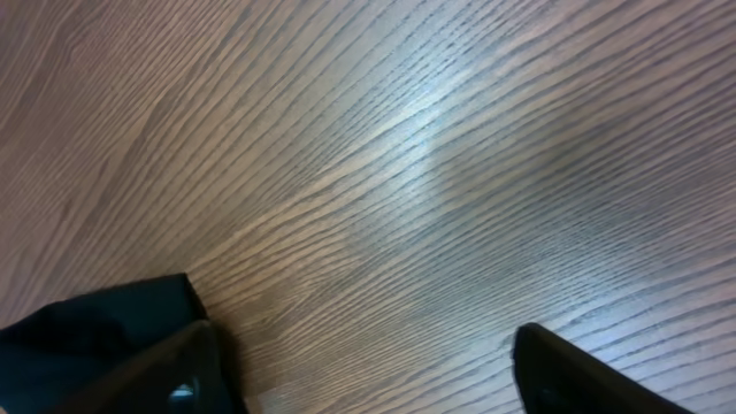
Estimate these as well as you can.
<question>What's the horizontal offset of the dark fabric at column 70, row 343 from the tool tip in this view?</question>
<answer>The sideways correction needed to align the end effector with the dark fabric is 278 mm to the left.</answer>
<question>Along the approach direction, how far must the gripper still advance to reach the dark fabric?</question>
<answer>Counting only the direction the gripper points, the dark fabric is ahead of the jaw tips by 189 mm.</answer>
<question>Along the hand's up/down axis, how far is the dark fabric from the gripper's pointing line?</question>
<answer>Viewed through the wrist-mounted camera, the dark fabric is displaced vertically from the gripper's boresight by 191 mm down.</answer>
